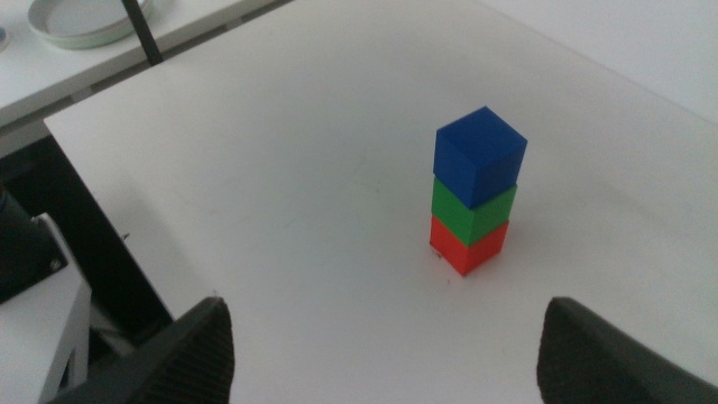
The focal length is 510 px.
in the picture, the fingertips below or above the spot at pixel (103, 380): Above.
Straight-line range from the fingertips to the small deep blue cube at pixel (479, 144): 28.4 cm.
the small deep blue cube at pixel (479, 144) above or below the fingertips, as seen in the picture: Above.
